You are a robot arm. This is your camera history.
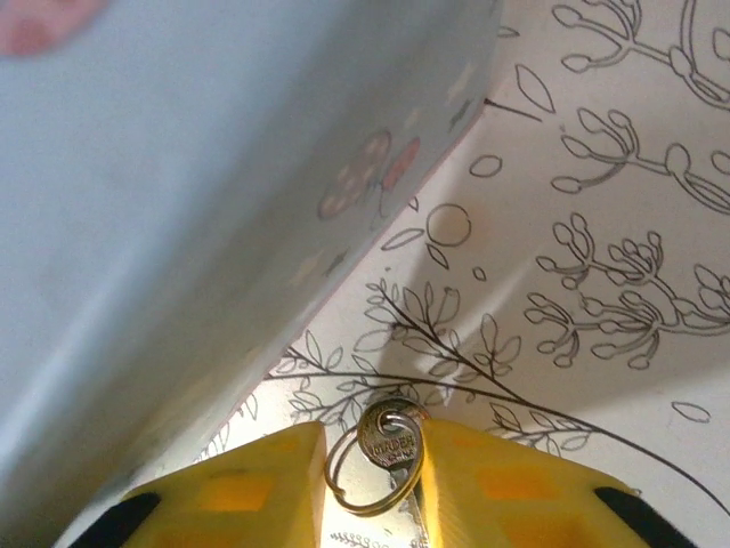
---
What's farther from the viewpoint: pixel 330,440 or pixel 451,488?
Pixel 330,440
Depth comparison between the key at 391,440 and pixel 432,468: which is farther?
The key at 391,440
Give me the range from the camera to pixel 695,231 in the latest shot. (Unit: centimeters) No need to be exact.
8cm
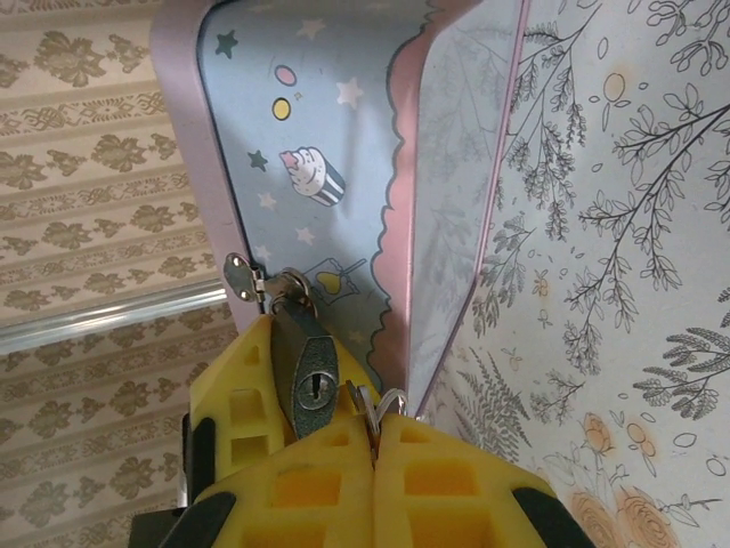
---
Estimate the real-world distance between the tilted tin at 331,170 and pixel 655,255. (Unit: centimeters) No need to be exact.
11cm
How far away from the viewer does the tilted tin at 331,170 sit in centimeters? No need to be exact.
11cm
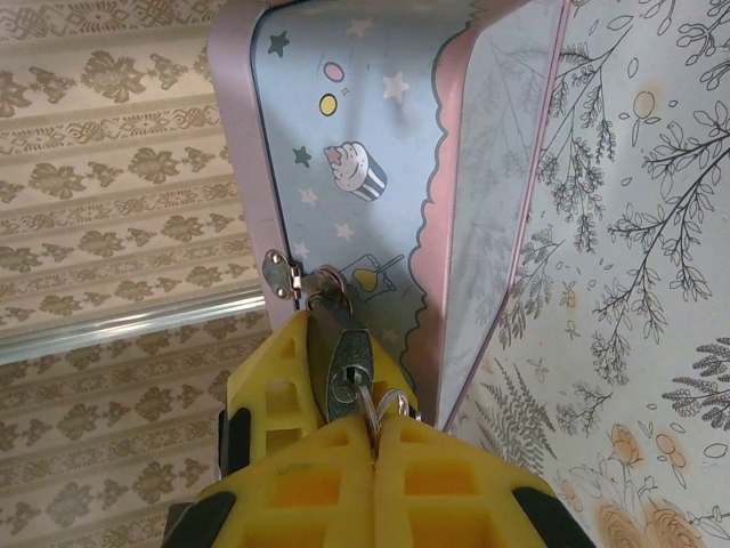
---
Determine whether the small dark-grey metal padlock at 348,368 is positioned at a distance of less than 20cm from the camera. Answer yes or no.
Yes
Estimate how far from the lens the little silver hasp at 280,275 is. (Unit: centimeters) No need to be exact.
16cm
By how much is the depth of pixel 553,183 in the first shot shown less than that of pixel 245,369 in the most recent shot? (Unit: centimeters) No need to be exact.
5cm
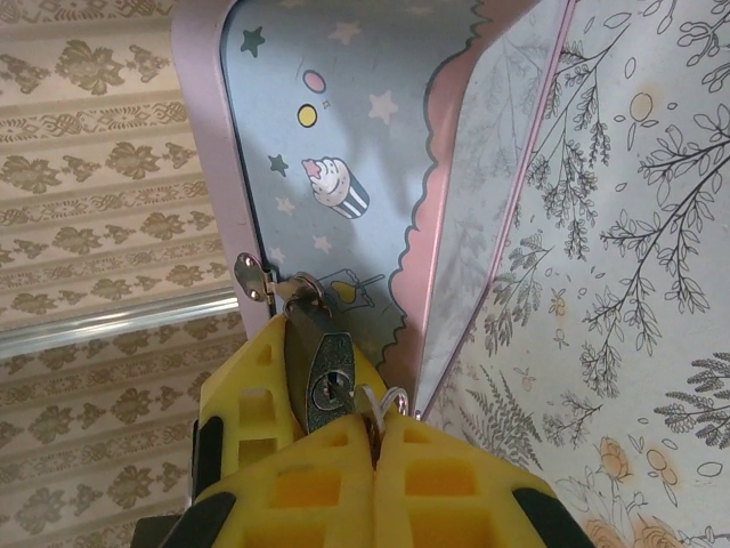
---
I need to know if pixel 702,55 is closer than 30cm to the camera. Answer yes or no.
Yes
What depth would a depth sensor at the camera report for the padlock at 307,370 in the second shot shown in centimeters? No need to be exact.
12cm
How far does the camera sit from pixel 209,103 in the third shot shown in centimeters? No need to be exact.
61cm
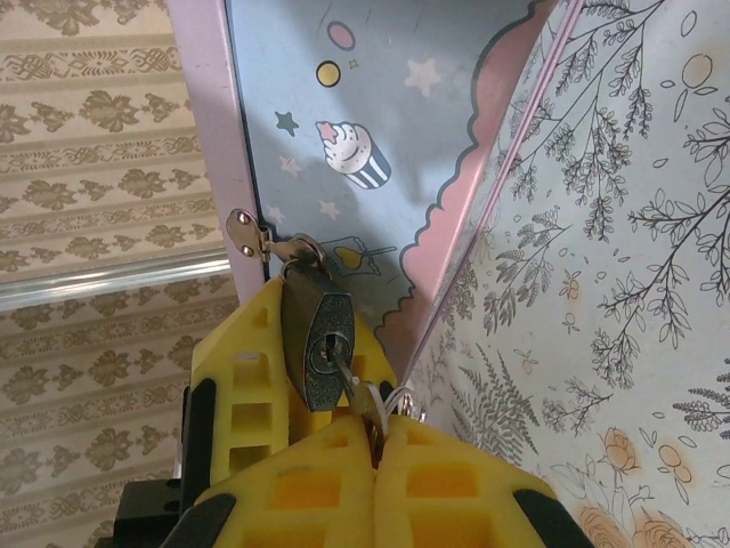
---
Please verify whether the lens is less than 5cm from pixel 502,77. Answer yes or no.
No
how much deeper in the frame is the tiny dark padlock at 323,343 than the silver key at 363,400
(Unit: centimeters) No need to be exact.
2cm
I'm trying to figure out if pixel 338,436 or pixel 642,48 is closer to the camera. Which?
Pixel 338,436
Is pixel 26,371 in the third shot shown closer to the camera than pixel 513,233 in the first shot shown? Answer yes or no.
No
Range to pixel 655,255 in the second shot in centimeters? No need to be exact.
15cm
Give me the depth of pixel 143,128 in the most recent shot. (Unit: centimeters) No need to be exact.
63cm
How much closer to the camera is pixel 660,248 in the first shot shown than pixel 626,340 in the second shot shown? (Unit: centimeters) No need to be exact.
8cm
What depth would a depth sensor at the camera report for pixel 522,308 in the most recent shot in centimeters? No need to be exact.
24cm
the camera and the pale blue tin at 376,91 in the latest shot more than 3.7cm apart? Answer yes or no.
Yes
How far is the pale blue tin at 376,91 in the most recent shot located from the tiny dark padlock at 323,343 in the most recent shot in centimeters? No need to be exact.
6cm
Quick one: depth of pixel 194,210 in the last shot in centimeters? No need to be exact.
80cm
